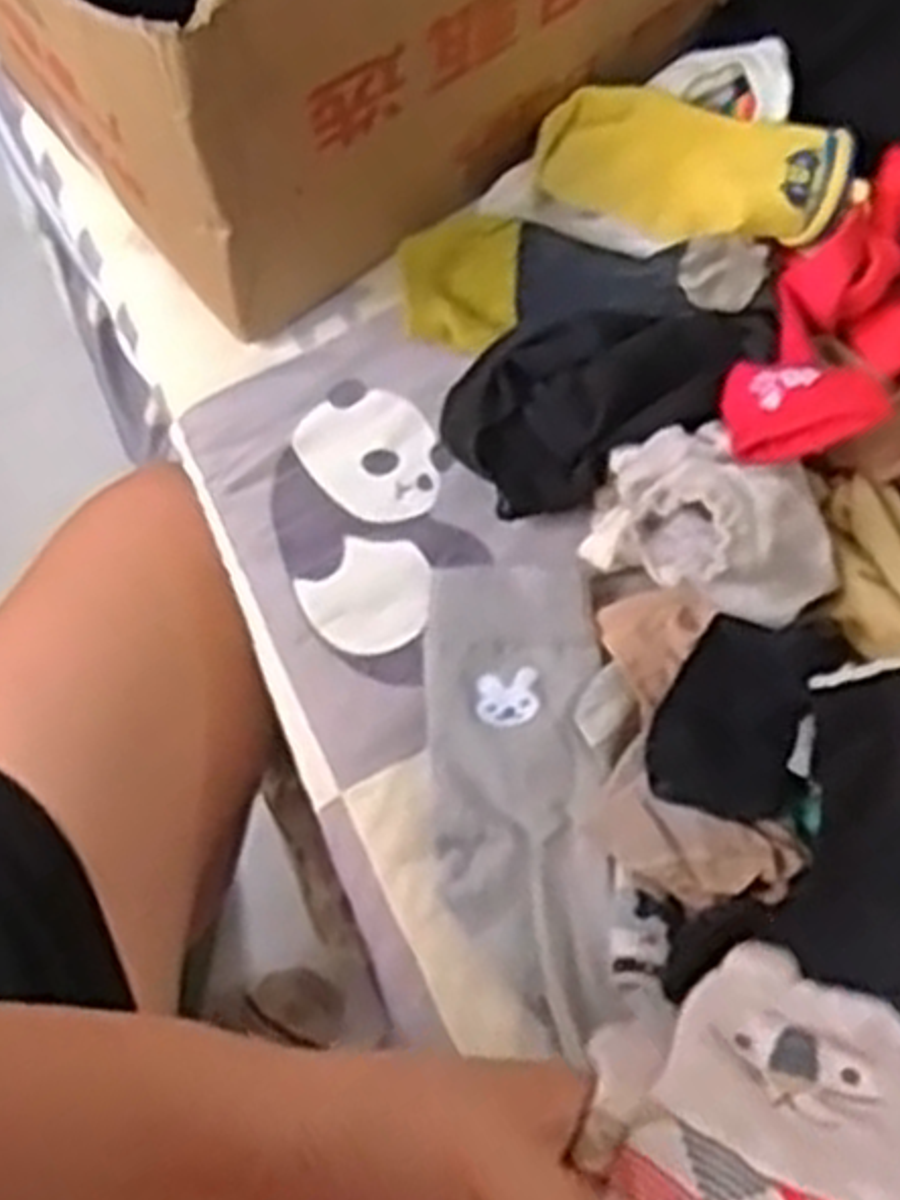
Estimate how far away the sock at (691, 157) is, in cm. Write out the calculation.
Edges: (538, 135), (843, 207)
Physical size: about 13.9 cm
Apparent size = sqrt((843 - 538)^2 + (207 - 135)^2) = 313 px
Focal length: about 1500 px
Distance = focal length * physical size / apparent size = 1500 * 13.9 / 313 = 66.6 cm
